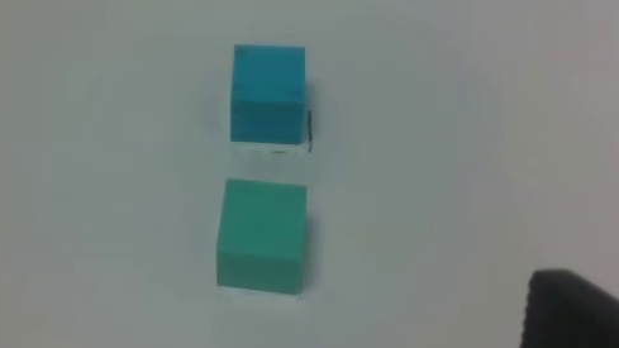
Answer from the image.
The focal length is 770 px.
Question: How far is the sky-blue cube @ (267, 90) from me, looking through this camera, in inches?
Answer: 16.4 inches

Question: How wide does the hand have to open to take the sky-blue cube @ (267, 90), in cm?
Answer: 4.0 centimetres

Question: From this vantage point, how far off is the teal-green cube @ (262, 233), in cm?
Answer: 36.7 centimetres

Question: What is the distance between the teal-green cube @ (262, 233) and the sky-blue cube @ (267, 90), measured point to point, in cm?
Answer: 8.6 centimetres

